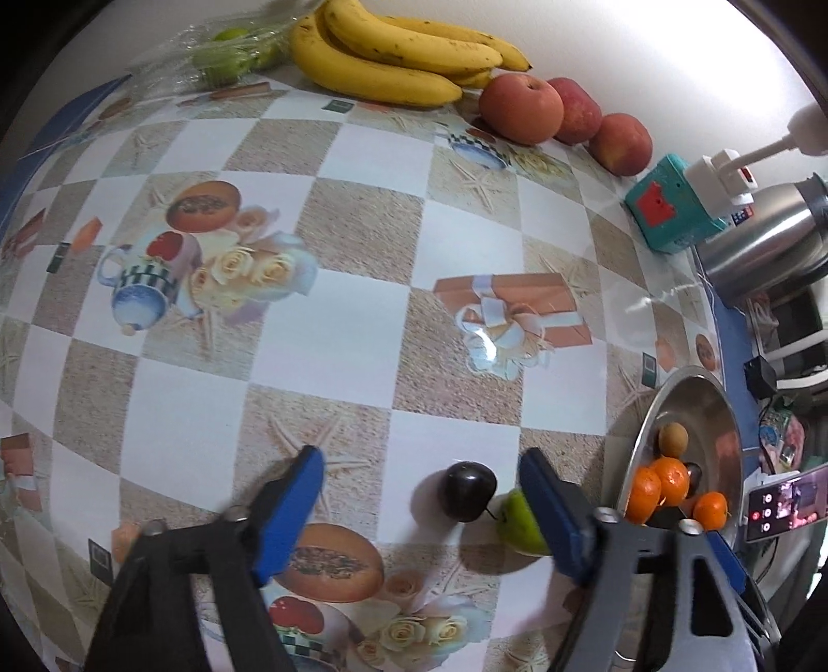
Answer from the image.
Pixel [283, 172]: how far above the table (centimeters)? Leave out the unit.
0.0
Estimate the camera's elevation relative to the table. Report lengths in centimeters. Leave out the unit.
14.0
